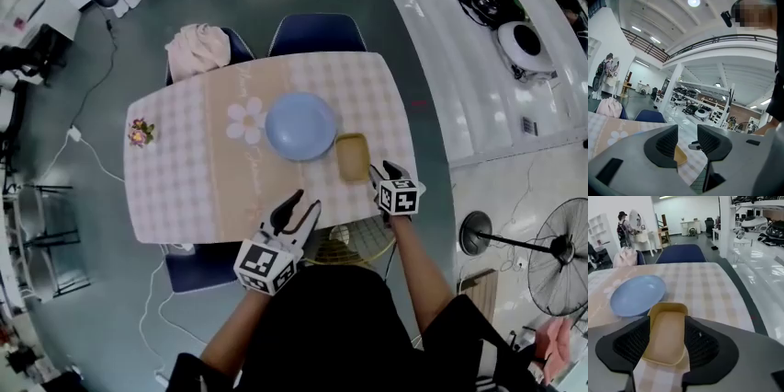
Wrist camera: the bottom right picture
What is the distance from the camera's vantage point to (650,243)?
94.17 inches

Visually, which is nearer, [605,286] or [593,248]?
[605,286]

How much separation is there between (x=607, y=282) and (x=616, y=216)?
10.983ft

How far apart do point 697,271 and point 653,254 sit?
8.743ft

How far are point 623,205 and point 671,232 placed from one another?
314.0 centimetres

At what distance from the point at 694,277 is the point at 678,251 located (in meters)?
0.301

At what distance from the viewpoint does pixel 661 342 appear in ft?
0.766

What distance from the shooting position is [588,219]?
1.535 m

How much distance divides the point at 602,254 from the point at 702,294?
370.4cm

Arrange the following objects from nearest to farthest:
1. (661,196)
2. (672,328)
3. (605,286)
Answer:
(672,328)
(605,286)
(661,196)

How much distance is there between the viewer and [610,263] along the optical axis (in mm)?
2456

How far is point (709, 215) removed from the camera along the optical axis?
3.851 m

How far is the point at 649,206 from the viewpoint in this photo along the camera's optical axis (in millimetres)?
1820

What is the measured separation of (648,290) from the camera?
1.268 ft

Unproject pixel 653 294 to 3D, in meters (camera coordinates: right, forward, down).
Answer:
(-0.129, 0.357, 0.007)

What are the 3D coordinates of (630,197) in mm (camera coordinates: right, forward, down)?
(-1607, 1495, -2930)

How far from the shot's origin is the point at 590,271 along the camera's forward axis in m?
2.339

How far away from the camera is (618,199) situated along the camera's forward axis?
1.442 meters

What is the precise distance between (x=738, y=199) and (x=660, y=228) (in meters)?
2.084

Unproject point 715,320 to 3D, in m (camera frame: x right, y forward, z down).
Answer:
(0.089, 0.286, 0.081)

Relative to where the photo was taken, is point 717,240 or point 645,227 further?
point 717,240

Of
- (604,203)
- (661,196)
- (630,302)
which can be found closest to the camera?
(630,302)
